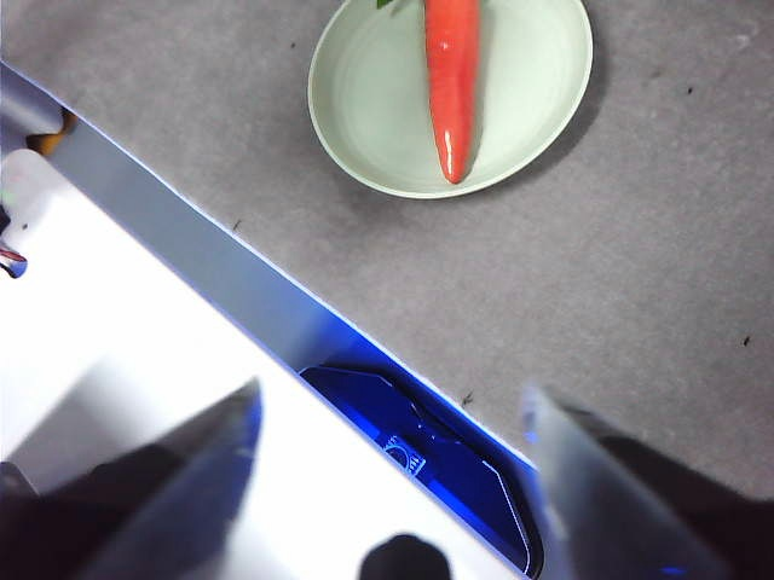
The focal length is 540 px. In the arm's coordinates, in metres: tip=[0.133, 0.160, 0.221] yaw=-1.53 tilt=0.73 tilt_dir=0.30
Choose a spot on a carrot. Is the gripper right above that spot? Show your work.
Carrot: at (450, 18)
Where the gripper would land: (471, 443)
Offset right in the image ~ 0.000 m
Offset up in the image ~ 0.273 m
Image right, in the arm's axes = (cos(yaw), sin(yaw)) = (cos(-1.53), sin(-1.53)) = (0.041, -0.999)
Image up, in the arm's axes = (-sin(yaw), cos(yaw)) = (0.999, 0.041)
Move = offset right * image right + offset up * image up = 0.000 * (0.041, -0.999) + 0.273 * (0.999, 0.041) = (0.273, 0.011) m
Target = tip + move = (0.133, 0.160) + (0.273, 0.011) = (0.406, 0.171) m
Length of the move = sqrt(0.273**2 + 0.011**2) = 0.273 m
Lined up (within 0.02 m)? 0.273 >= 0.02, so no
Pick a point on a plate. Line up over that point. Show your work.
Plate: at (369, 111)
Where the gripper would land: (471, 443)
Offset right in the image ~ -0.066 m
Offset up in the image ~ 0.241 m
Image right, in the arm's axes = (cos(yaw), sin(yaw)) = (cos(-1.53), sin(-1.53)) = (0.041, -0.999)
Image up, in the arm's axes = (-sin(yaw), cos(yaw)) = (0.999, 0.041)
Move = offset right * image right + offset up * image up = -0.066 * (0.041, -0.999) + 0.241 * (0.999, 0.041) = (0.238, 0.076) m
Target = tip + move = (0.133, 0.160) + (0.238, 0.076) = (0.371, 0.236) m
Length of the move = sqrt(0.238**2 + 0.076**2) = 0.250 m
Lined up already (within 0.02 m)? 0.250 >= 0.02, so no
